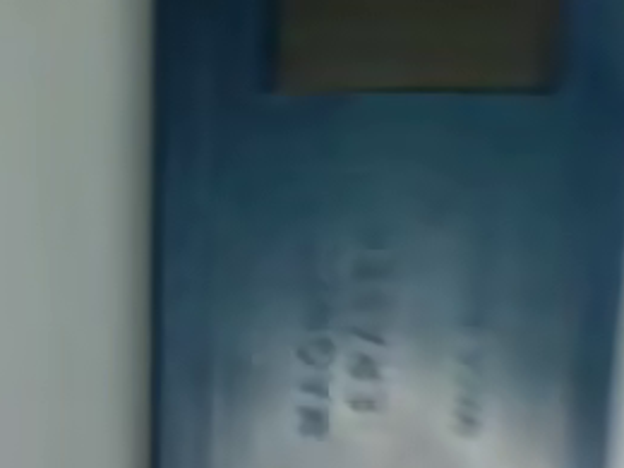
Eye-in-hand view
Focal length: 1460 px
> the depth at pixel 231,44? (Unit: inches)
From the viewpoint of this photo, pixel 231,44 is 6.8 inches away.
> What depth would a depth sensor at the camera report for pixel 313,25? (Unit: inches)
Pixel 313,25 has a depth from the camera of 6.8 inches.
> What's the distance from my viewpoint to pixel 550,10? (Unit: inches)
The camera is separated from pixel 550,10 by 6.9 inches.
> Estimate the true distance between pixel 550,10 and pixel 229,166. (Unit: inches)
Between pixel 550,10 and pixel 229,166, the distance is 1.7 inches.
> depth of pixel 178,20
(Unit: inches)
The estimated depth of pixel 178,20 from the camera is 6.8 inches.
